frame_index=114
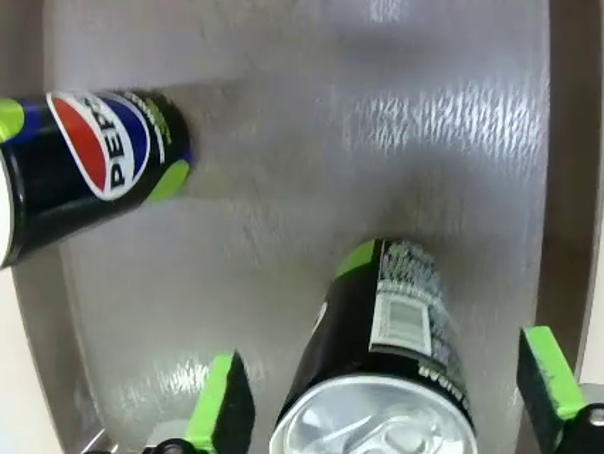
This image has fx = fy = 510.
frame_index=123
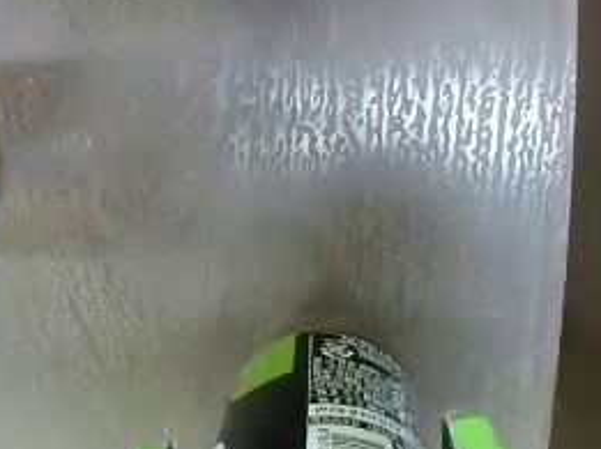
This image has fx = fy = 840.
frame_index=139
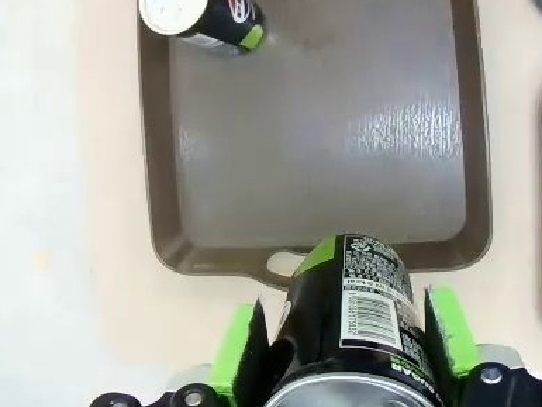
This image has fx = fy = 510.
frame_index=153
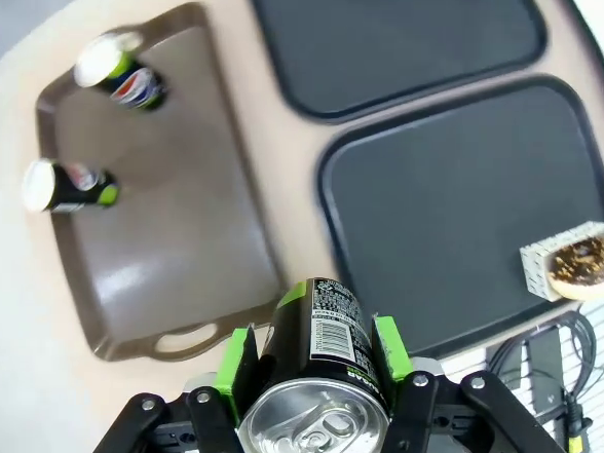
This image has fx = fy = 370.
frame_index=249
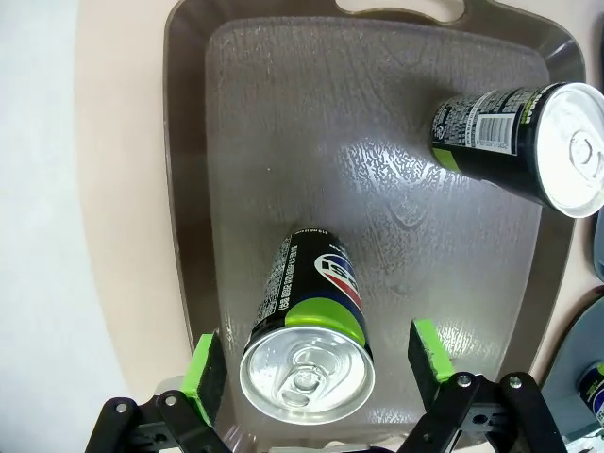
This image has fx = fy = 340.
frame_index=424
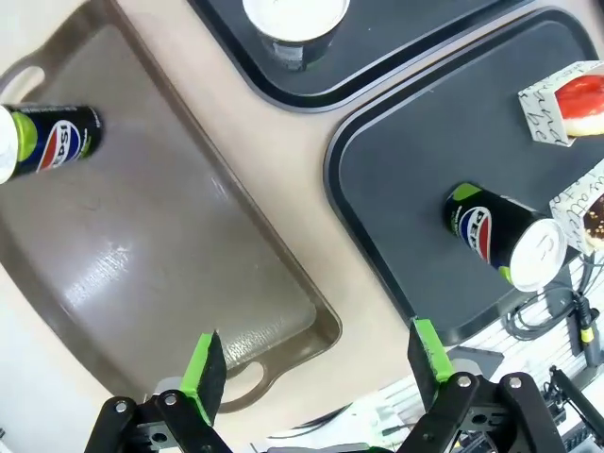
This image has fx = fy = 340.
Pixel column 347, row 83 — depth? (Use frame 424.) 10.1 inches
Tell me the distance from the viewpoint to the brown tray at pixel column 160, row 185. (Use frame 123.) 8.6 inches
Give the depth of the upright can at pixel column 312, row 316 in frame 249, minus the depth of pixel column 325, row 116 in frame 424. -5.7 inches
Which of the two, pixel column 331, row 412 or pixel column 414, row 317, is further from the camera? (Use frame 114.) Pixel column 414, row 317
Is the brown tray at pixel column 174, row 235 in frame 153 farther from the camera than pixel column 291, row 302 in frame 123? Yes
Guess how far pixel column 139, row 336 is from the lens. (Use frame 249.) 10.5 inches
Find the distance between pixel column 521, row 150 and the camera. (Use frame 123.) 8.2 inches
